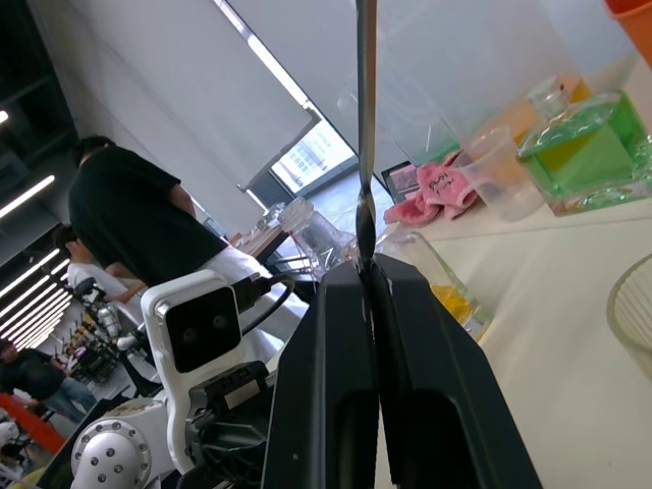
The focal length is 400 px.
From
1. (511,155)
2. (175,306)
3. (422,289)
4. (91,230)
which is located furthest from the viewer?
(91,230)

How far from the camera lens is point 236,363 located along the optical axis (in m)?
0.230

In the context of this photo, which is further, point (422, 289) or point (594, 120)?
point (594, 120)

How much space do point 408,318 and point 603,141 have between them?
1.217 ft

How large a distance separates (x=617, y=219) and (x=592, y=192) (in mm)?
36

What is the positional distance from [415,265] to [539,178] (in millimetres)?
173

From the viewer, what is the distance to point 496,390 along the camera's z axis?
0.061 metres

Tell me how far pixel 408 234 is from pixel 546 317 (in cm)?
13.0

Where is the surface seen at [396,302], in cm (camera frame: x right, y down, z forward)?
(1.3, 1.1, 7.1)

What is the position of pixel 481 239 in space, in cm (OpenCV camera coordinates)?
(19.1, -0.2, 49.2)

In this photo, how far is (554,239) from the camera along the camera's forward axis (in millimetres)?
392

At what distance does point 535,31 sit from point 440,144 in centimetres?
22.3

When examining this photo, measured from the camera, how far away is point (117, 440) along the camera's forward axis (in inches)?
9.93

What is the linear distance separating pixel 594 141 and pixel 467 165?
16.3 cm

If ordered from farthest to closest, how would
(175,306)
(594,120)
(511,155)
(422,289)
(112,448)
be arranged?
(511,155) → (594,120) → (112,448) → (175,306) → (422,289)

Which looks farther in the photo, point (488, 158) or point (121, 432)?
point (488, 158)

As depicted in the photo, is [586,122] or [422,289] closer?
[422,289]

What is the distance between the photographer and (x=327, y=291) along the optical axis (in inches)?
2.97

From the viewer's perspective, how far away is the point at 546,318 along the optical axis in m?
0.321

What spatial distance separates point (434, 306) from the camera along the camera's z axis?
0.071 metres

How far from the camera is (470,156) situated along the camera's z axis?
0.502 m

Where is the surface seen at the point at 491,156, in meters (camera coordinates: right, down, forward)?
(0.183, -0.094, 0.439)

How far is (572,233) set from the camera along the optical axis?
381mm
